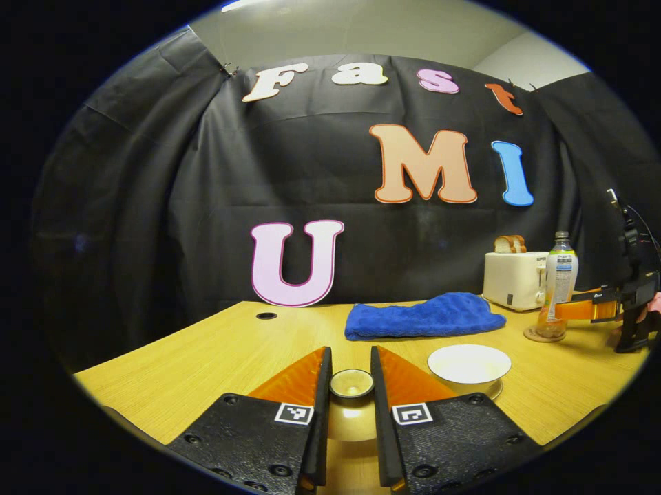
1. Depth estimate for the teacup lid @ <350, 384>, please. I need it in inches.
The teacup lid @ <350, 384> sits about 3.8 inches away.
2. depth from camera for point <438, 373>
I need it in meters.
Point <438, 373> sits about 0.141 meters away.
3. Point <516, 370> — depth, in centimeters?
Around 15.2 centimeters.
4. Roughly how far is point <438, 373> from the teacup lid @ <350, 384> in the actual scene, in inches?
The distance is about 3.8 inches.
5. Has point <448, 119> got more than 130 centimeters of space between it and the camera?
no
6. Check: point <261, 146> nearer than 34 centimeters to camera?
no
